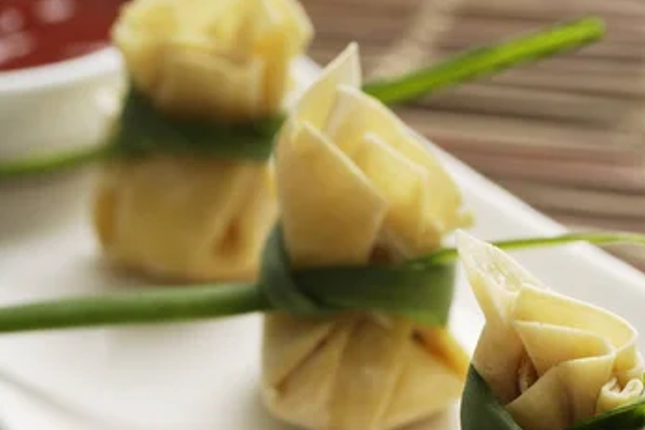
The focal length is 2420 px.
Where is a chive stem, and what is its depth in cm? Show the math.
Location: (485, 60)
Edges: (368, 94), (604, 26)
Apparent size = sqrt((604 - 368)^2 + (94 - 26)^2) = 246 px
Real size: about 4.3 cm
Depth = focal length * real size / apparent size = 2420 * 4.3 / 246 = 42.3 cm
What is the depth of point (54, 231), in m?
0.472
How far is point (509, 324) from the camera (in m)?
0.355
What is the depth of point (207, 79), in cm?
43.9
